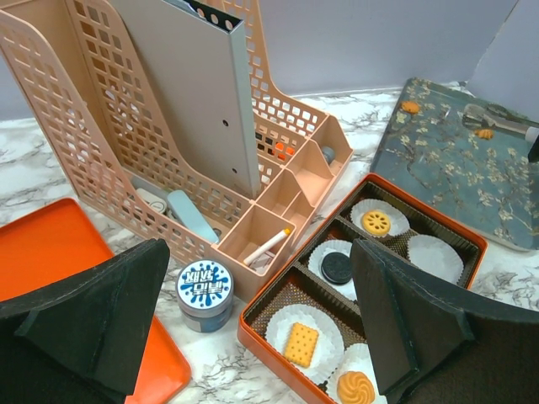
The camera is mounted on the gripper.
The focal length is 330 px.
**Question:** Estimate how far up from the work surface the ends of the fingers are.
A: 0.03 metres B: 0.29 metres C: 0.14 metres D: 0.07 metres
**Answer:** B

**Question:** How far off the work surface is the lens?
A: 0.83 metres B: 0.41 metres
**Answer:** B

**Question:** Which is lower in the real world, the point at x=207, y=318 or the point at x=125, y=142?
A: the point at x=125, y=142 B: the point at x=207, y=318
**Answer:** B

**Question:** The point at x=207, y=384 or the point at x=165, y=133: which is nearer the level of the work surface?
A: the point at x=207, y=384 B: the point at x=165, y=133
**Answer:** A

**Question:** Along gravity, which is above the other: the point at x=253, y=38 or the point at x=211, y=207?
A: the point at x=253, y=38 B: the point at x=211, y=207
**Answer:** A

